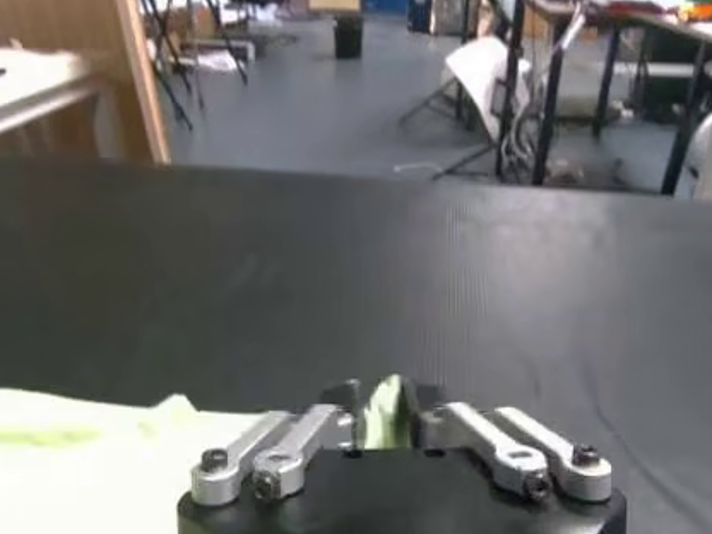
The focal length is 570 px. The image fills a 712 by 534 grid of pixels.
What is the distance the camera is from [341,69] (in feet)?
14.873

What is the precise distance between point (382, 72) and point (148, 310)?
4.367 metres

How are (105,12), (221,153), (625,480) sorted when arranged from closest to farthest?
(625,480), (105,12), (221,153)

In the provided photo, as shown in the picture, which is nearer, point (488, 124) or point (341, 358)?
point (341, 358)

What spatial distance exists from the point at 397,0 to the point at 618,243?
24.523ft

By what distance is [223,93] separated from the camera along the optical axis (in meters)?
3.915

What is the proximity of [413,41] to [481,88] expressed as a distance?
285.5 cm

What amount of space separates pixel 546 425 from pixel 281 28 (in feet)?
21.536

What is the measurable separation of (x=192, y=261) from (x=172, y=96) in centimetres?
335.2

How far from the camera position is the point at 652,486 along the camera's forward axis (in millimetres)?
237

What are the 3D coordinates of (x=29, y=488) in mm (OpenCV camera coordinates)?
(-145, 98, 248)

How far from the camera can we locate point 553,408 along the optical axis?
0.276 metres

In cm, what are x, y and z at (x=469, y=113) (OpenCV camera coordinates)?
(68.2, -91.8, 337.5)

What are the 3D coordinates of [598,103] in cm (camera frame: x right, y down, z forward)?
(134.8, -90.9, 312.2)

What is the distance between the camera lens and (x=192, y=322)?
33.6 cm

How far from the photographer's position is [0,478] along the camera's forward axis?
0.767 ft

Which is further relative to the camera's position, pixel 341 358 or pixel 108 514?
pixel 341 358

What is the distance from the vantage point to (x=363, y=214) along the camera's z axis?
0.458 metres

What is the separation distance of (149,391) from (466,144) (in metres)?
2.874

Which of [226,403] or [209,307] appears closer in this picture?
[226,403]

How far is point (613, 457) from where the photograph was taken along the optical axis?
0.250 metres

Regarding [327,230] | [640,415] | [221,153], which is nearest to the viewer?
[640,415]

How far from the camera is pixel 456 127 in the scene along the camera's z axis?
10.683 ft
